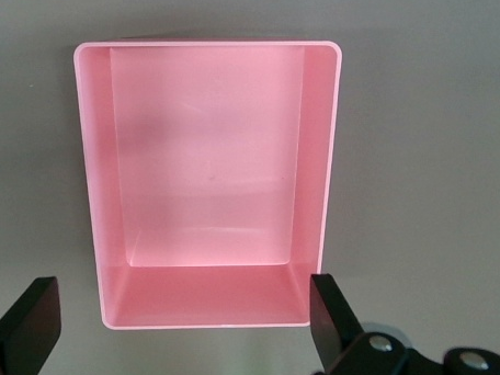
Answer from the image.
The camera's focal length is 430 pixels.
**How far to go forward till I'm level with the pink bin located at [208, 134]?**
34.8 centimetres

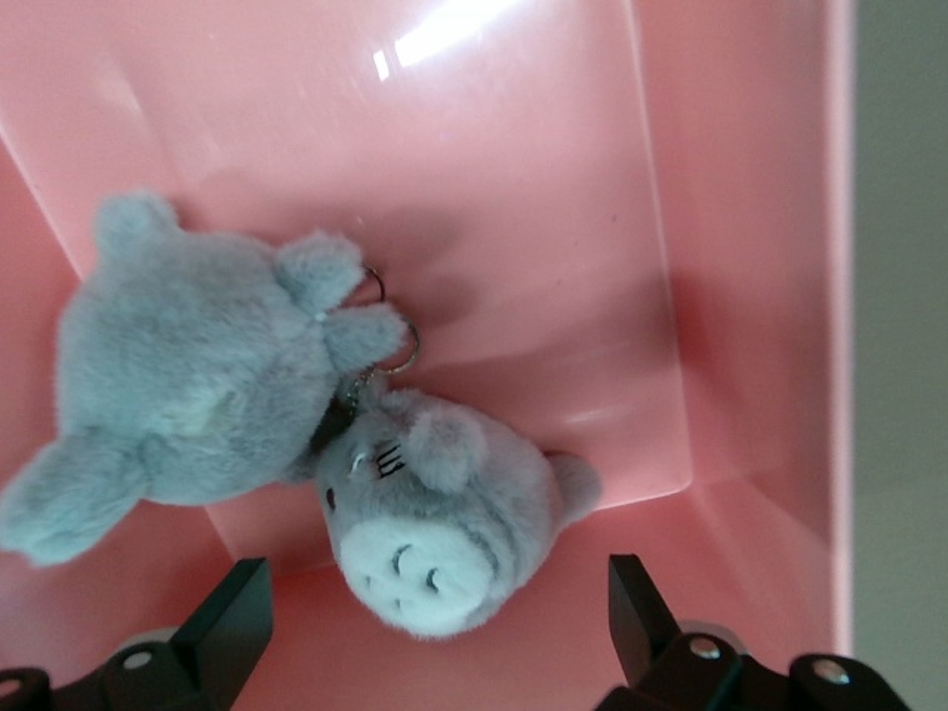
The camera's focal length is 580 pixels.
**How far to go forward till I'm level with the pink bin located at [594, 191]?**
5.2 centimetres

